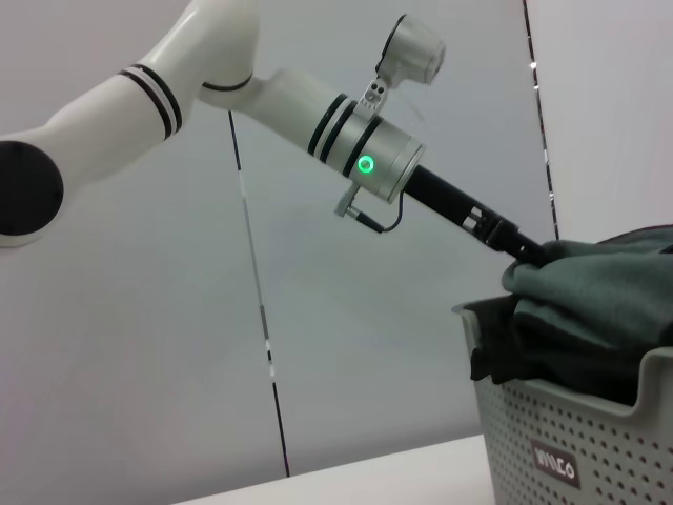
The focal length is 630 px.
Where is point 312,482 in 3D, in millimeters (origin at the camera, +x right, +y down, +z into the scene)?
(-34, 253, 710)

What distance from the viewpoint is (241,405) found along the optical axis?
771mm

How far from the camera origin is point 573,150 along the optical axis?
31.16 inches

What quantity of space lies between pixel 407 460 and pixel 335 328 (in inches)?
6.91

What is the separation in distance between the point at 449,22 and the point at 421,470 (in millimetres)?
552

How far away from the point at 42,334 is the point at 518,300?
1.827ft

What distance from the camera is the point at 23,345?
74.0 centimetres

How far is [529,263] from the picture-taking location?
0.469m

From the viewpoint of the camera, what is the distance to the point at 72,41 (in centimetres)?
75.9

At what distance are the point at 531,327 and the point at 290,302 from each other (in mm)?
401

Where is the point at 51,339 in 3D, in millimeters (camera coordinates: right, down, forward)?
(-339, 99, 744)

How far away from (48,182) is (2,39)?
1.559 ft

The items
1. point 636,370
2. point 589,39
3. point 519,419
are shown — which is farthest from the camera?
point 589,39

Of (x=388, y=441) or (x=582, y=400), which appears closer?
(x=582, y=400)

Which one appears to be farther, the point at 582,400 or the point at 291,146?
the point at 291,146

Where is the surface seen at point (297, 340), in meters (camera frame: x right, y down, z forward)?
(-0.057, 0.106, 0.783)

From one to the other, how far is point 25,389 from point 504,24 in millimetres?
738

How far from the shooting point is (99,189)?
754 mm

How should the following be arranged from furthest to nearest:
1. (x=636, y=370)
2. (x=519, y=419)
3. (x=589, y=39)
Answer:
(x=589, y=39) > (x=519, y=419) > (x=636, y=370)

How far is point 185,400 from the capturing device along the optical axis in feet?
2.500

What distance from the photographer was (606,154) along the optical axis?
742 mm

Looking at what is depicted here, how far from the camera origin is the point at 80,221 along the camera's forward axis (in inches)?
29.67

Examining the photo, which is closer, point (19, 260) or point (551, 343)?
point (551, 343)
